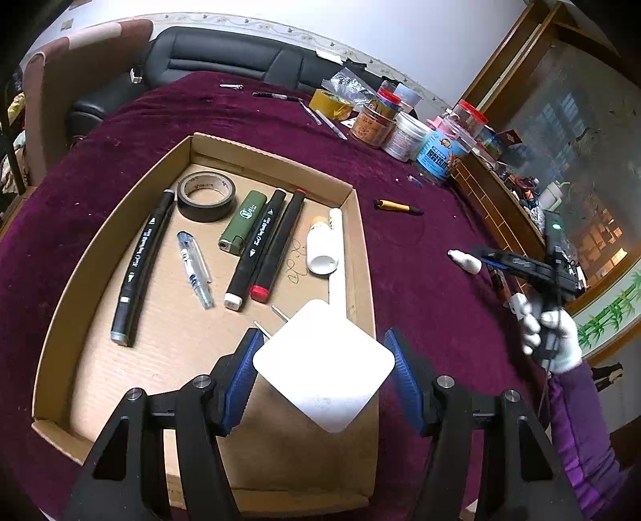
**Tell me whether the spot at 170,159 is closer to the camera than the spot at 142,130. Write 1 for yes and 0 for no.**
1

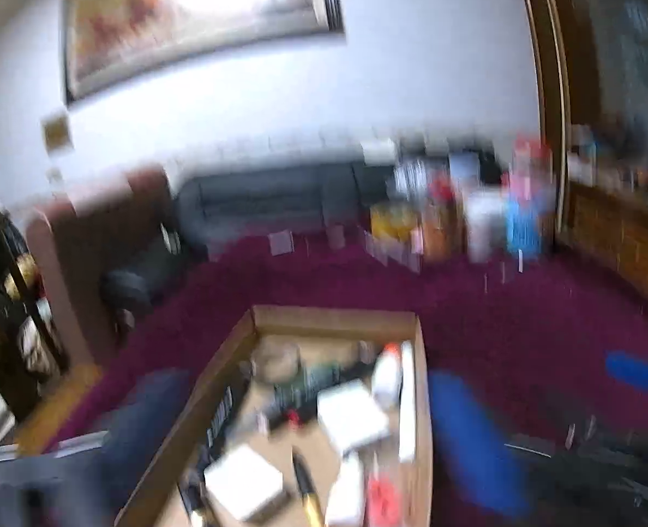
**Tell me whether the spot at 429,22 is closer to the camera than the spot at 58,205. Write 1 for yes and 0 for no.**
0

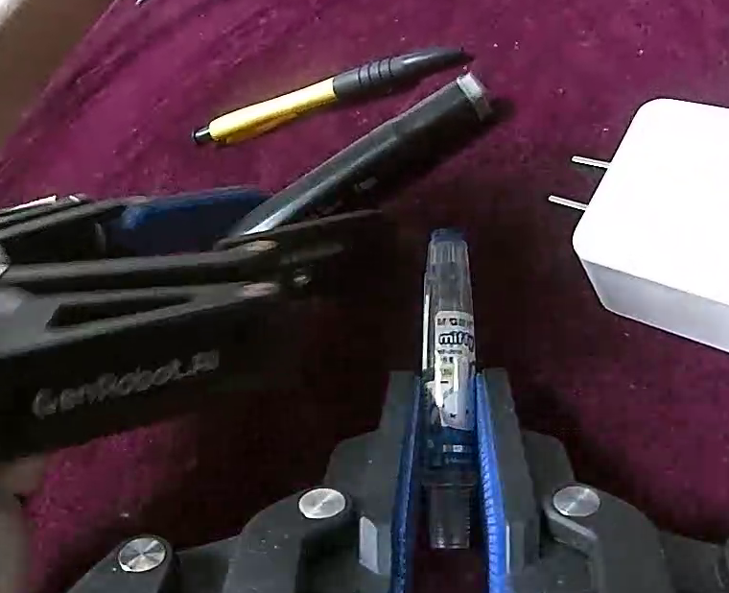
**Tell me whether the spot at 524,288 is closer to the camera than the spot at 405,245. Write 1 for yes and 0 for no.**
1

